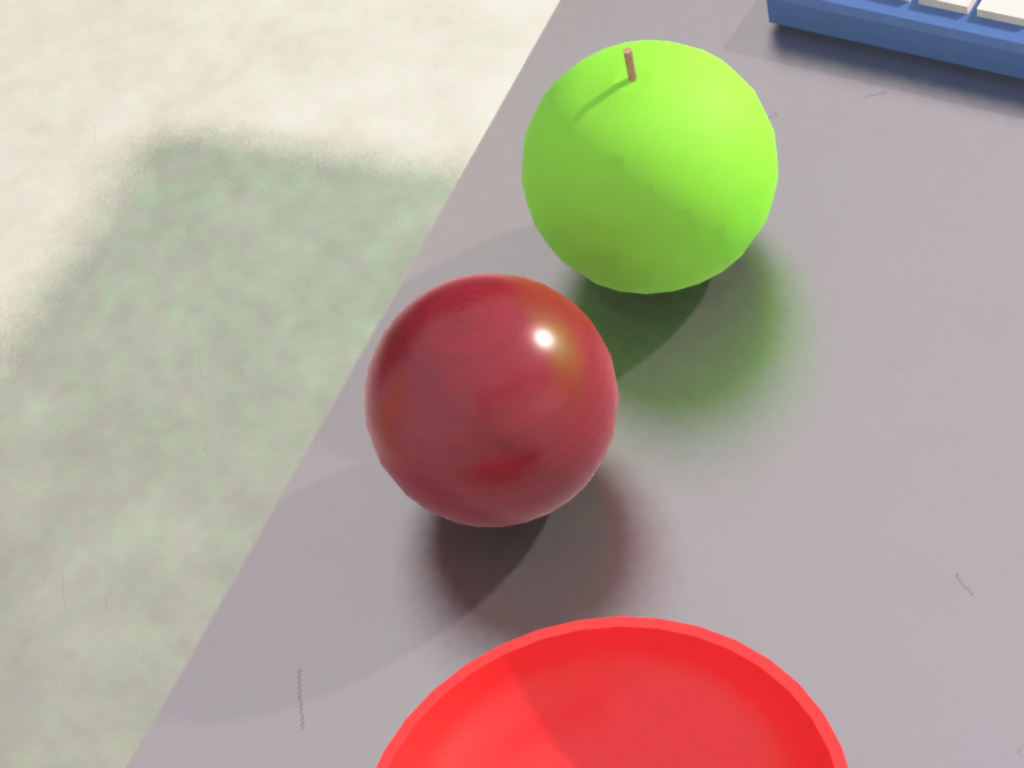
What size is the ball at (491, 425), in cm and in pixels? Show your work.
Actual span ~ 6.5 cm
Endpoints: (491, 273), (491, 526)
Span in the image = 526 - 273 = 253 px
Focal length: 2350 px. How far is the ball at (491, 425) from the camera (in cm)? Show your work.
Depth = focal length * actual span / span in the image = 2350 * 6.5 / 253 = 60.4 cm
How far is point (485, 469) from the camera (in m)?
0.590
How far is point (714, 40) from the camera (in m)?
0.749
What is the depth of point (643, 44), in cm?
65.6
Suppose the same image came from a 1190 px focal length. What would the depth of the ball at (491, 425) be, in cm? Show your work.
Depth = focal length * actual span / span in the image = 1190 * 6.5 / 253 = 30.6 cm
